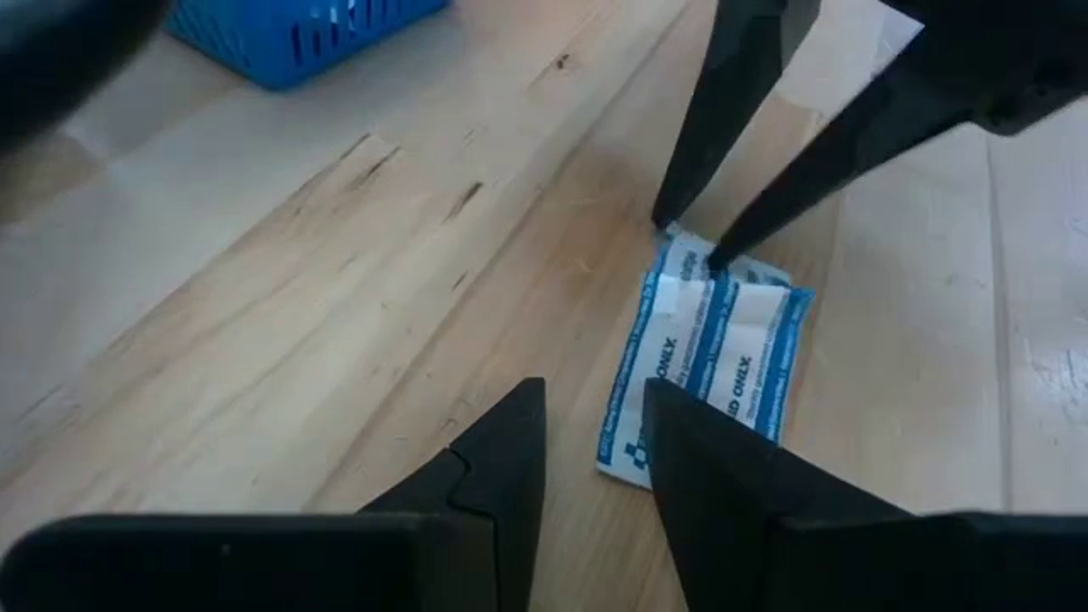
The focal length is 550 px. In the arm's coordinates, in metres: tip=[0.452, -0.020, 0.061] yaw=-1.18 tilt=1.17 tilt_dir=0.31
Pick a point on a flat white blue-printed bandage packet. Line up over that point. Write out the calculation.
Flat white blue-printed bandage packet: pixel (704, 366)
Where the gripper would land: (589, 430)
Error right in the image ≈ 0.027 m
Error up in the image ≈ 0.017 m
Image right, in the arm's axes = (cos(yaw), sin(yaw)) = (cos(-1.18), sin(-1.18)) = (0.381, -0.925)
Image up, in the arm's axes = (-sin(yaw), cos(yaw)) = (0.925, 0.381)
Move = error right × image right + error up × image up = 0.027 × (0.381, -0.925) + 0.017 × (0.925, 0.381) = (0.026, -0.018) m
Goal = tip + move = (0.452, -0.020) + (0.026, -0.018) = (0.478, -0.038) m
Distance to move = √(0.026² + (-0.018)²) = 0.032 m
Lined up already (within 0.02 m)? 0.032 ≥ 0.02, so no
